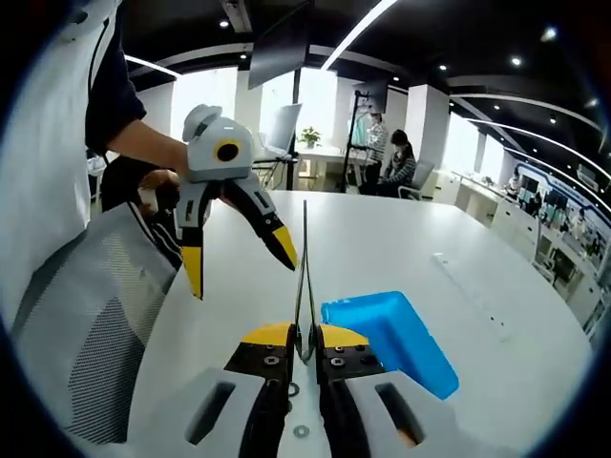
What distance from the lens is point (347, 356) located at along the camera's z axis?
0.07m

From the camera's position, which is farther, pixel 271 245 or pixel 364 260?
pixel 364 260

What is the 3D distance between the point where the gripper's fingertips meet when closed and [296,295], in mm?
189

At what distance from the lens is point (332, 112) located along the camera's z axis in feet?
11.60

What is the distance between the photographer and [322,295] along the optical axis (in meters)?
0.32

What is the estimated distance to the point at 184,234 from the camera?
0.568 feet

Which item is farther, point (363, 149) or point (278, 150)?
point (363, 149)

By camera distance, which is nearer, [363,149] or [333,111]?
[363,149]

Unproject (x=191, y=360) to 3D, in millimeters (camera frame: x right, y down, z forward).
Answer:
(-142, 155, 181)

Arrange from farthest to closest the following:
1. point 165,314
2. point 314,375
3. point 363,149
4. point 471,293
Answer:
point 363,149
point 471,293
point 165,314
point 314,375

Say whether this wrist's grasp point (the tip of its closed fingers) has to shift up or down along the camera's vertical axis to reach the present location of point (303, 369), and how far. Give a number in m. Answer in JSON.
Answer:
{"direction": "down", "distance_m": 0.099}

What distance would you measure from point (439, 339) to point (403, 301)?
0.10 m

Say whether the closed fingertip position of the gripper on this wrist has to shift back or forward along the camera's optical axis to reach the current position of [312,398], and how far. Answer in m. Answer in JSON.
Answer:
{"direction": "forward", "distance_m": 0.040}

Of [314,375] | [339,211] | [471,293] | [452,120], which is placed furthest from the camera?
[452,120]

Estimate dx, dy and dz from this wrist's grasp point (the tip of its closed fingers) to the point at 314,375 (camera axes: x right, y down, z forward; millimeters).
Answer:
(4, 103, 67)

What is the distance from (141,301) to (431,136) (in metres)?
4.39

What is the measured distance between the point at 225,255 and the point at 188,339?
0.20 meters

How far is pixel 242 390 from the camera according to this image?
0.153ft

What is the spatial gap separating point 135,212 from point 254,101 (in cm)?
419.9

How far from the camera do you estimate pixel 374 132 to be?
68.84 inches

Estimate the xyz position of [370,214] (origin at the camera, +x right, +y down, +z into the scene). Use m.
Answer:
(0.210, -0.064, 0.644)

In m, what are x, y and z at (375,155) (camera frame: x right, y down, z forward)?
(0.777, -0.894, 2.081)

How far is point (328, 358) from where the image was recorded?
2.93 inches

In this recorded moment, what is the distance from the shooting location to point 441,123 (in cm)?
293.9

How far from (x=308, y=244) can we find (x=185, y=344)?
32.1 centimetres

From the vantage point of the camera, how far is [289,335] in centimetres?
9.5

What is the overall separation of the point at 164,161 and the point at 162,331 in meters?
0.23
